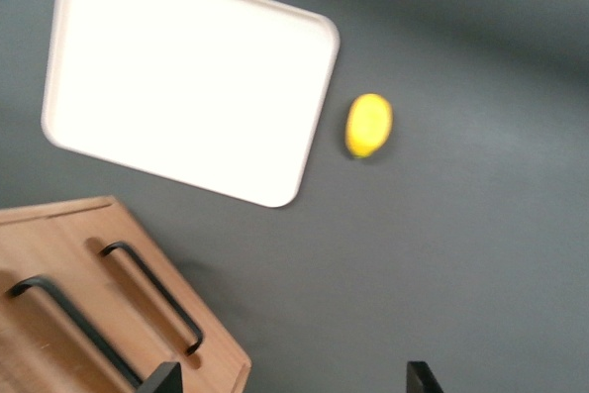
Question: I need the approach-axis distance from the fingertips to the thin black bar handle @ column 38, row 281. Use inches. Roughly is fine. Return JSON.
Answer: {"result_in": 6}

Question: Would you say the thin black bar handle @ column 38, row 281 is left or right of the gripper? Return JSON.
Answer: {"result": "left"}

